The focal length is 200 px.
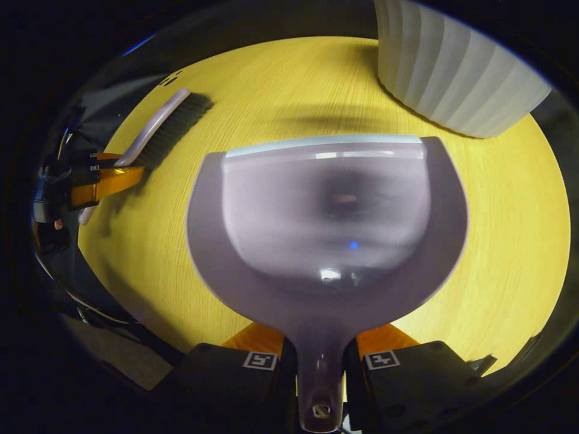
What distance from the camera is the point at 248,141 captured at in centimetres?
18.7

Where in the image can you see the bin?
[449, 78]

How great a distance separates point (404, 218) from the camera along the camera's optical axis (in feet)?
0.410

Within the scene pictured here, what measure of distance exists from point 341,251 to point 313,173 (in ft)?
0.230

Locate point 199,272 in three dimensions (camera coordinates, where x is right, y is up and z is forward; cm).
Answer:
(-6.4, -4.2, 11.9)

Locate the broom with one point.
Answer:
(163,129)

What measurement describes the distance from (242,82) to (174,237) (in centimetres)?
26.4

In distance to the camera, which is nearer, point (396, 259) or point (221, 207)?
point (396, 259)

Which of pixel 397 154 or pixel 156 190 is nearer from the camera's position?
pixel 397 154

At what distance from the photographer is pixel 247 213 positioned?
155mm

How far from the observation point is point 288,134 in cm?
17.8

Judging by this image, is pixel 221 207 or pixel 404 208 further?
pixel 221 207

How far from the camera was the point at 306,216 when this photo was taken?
0.471 feet

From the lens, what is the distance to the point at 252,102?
20.4 cm

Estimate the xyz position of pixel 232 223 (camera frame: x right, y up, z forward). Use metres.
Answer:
(-0.048, -0.006, 0.157)

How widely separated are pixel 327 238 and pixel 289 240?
29mm

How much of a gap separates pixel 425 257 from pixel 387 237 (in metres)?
0.033

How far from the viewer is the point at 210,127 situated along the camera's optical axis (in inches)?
8.22

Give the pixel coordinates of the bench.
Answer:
[510, 240]

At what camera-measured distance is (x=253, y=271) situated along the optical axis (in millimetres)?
144
